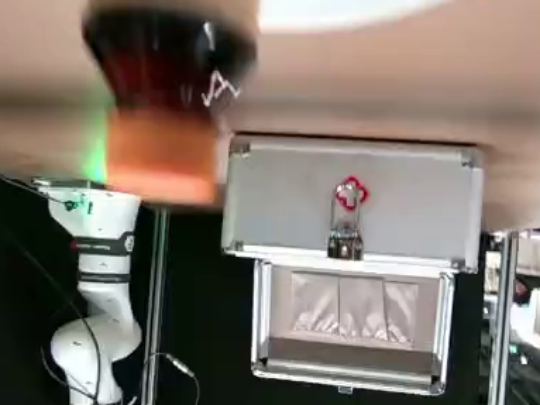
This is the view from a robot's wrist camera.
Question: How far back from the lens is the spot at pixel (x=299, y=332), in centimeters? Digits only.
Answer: 71.9

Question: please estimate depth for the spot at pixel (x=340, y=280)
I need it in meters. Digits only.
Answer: 0.703

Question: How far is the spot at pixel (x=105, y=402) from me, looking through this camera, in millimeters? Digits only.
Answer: 1186

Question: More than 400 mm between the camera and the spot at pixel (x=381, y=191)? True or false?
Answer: true

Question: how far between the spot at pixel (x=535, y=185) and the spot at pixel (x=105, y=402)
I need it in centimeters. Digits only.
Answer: 97.7

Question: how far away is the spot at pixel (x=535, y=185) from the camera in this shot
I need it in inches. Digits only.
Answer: 27.8

